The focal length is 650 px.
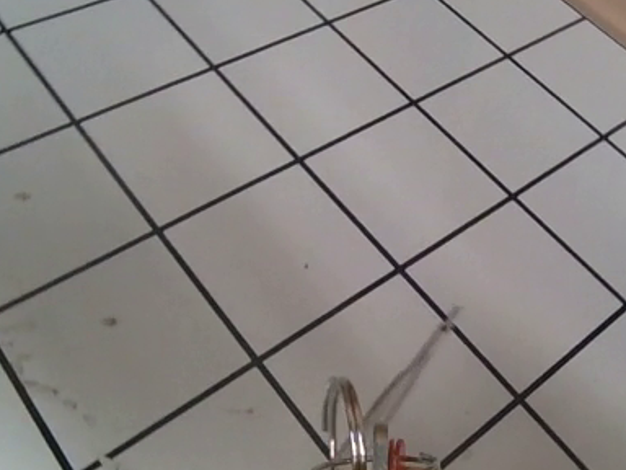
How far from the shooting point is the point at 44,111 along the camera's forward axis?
426 mm

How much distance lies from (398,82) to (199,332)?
23.9 cm

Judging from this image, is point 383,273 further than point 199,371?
Yes

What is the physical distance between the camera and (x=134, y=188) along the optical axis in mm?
396

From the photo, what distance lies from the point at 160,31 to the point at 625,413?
396mm

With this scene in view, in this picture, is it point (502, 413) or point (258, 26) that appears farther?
point (258, 26)

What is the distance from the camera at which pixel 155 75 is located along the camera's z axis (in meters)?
0.45

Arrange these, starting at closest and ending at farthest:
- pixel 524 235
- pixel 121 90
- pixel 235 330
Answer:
pixel 235 330 → pixel 524 235 → pixel 121 90

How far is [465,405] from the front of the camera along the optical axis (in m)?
0.33

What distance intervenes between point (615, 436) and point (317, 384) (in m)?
0.16

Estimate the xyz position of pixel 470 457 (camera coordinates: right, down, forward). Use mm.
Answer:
(79, 112, 313)

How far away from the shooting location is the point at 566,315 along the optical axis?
1.201 ft

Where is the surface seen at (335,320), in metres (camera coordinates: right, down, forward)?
(0.013, 0.047, 0.354)

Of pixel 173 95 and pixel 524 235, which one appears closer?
pixel 524 235

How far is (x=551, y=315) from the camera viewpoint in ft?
1.20

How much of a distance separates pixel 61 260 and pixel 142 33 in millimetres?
193

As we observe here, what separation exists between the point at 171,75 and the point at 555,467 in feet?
1.13

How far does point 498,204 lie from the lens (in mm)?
411

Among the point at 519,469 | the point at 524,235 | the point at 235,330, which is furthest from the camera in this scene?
the point at 524,235

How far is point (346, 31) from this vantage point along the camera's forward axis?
498 millimetres

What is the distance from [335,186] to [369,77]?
0.11 m

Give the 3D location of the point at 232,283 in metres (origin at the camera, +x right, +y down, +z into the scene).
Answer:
(-0.044, 0.027, 0.363)

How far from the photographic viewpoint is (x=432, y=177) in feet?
1.38
